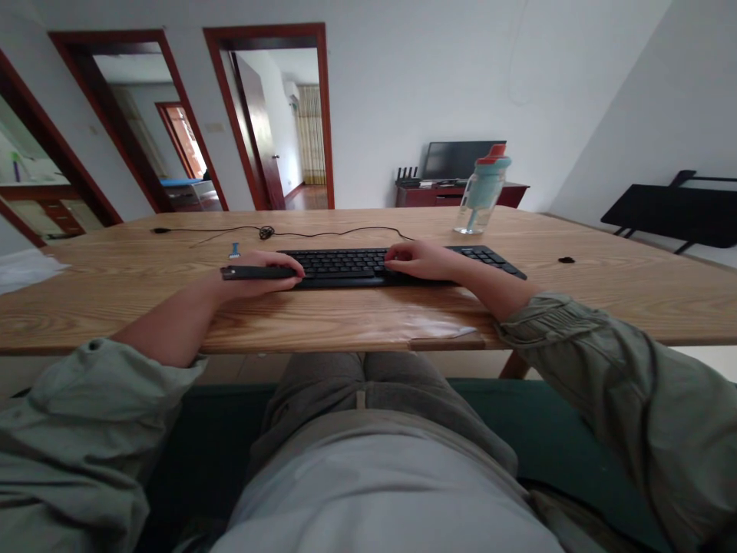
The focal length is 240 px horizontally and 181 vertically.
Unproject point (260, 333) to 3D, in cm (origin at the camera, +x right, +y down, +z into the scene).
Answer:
(-13.3, 9.2, 27.8)

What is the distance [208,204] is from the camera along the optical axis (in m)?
4.316

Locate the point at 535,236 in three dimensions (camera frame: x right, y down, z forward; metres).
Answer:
(0.400, -0.128, 0.631)

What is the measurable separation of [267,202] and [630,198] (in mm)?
3249

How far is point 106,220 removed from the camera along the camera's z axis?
2.036 meters

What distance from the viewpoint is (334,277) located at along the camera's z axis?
1.265 feet

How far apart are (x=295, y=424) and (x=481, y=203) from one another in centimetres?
68.7

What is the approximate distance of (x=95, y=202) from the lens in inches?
72.18

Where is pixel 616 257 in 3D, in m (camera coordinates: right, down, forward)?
(0.467, -0.048, 0.514)

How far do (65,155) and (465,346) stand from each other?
3024mm

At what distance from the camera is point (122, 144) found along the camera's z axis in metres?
1.908

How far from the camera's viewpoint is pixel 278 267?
0.990ft

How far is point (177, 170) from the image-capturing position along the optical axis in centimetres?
503.6

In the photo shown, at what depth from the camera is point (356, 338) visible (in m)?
0.285

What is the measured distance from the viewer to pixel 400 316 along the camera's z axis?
324mm

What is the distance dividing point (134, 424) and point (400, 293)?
13.44 inches

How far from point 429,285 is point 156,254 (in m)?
0.574

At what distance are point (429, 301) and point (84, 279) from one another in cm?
59.1
